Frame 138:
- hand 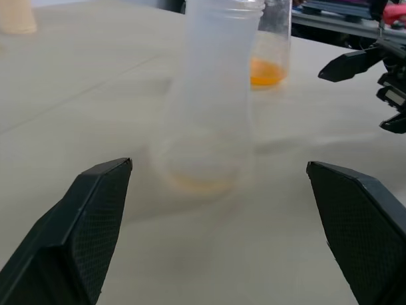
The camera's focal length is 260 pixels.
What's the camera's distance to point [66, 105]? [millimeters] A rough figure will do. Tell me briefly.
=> Somewhere near 298mm.
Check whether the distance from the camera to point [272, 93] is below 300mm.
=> Nope.
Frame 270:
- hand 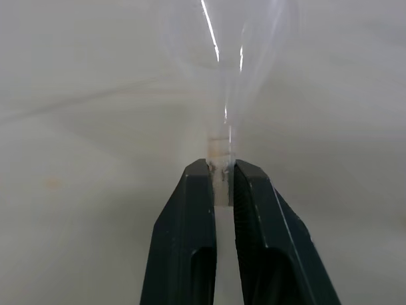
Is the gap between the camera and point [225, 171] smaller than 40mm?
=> Nope.
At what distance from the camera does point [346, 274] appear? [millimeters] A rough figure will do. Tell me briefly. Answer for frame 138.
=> Maybe 75mm.
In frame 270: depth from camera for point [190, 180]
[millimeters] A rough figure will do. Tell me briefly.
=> It's roughly 74mm from the lens.
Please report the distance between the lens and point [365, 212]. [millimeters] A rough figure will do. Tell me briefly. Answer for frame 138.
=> It's about 68mm away.
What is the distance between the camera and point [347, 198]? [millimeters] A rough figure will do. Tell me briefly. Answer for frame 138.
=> 76mm.
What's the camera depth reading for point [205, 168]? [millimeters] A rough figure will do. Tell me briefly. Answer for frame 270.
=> About 82mm.
